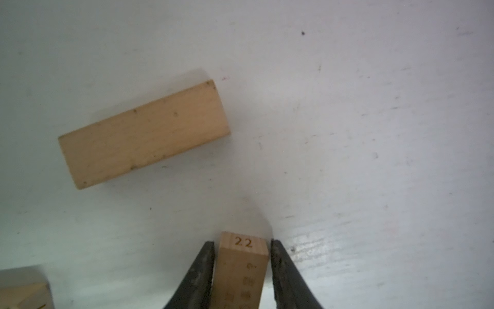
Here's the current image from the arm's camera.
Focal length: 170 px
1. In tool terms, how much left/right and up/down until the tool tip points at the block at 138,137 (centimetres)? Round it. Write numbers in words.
Left by five centimetres, up by six centimetres.
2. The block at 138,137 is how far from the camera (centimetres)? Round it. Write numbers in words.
Eight centimetres.
